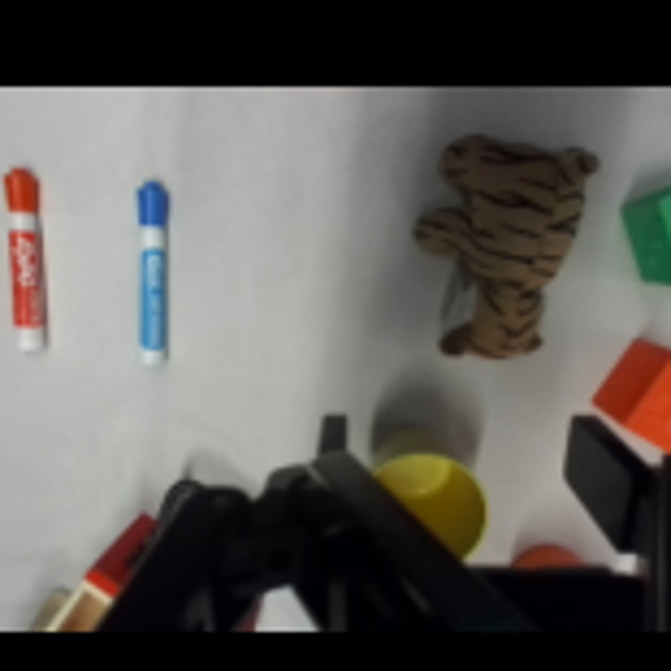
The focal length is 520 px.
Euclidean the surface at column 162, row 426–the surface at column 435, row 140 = 29 cm
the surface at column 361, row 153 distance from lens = 36 cm
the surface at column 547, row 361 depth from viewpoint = 37 cm
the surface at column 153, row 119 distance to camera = 37 cm
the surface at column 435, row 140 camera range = 36 cm
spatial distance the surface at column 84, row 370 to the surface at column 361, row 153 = 26 cm
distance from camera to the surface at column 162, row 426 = 40 cm
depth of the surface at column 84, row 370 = 40 cm
